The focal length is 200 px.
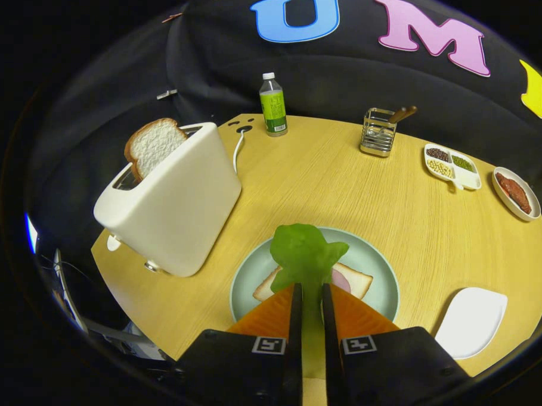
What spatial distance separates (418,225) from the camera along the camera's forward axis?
255 mm

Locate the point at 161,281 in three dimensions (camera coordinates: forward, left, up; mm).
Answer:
(278, 201, -149)

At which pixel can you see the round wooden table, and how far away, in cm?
(345, 183), 35.8 cm

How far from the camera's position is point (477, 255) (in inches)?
6.86

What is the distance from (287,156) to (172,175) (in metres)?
0.314

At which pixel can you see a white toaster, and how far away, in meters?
(178,201), 0.221 meters

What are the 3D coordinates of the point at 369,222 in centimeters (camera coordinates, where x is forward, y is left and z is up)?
(28.5, -15.7, -3.6)

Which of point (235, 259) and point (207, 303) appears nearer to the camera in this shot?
point (207, 303)

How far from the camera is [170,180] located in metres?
0.201

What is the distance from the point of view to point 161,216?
0.647 ft

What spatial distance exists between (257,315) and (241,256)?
0.199 meters

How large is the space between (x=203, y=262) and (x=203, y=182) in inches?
5.72

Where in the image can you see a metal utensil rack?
(378, 132)

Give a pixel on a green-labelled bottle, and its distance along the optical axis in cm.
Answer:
[273,105], 46.2 cm

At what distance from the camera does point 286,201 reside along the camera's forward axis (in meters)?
0.353

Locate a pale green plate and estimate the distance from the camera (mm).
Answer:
(247, 278), 243 mm

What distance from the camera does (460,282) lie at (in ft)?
0.527

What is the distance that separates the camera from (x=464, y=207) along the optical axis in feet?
0.804

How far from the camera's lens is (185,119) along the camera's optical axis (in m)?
0.822

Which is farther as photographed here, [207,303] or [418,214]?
[418,214]

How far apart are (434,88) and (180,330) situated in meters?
0.872

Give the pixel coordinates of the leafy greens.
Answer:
[306,256]

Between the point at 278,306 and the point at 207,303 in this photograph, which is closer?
the point at 278,306
